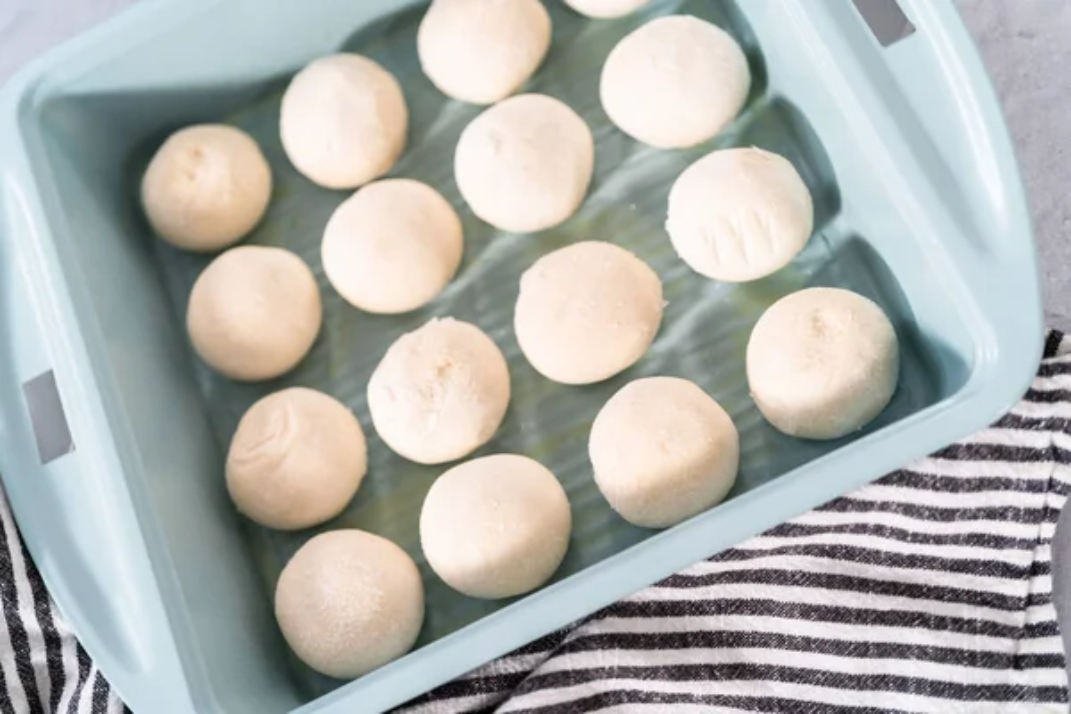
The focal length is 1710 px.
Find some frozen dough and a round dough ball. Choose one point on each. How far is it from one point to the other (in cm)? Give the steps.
Frozen dough: pixel (495, 527), depth ≈ 51.2 cm
Round dough ball: pixel (823, 363), depth ≈ 51.3 cm
Offset across the image ≈ 11.0 cm
Depth offset = 51.3 - 51.2 = 0.1 cm
Straight-line distance = sqrt(offset across the image^2 + depth offset^2) = sqrt(11.0^2 + 0.1^2) = 11.0 cm
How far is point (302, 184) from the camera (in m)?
0.575
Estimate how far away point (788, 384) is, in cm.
51.7
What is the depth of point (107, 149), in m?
0.556
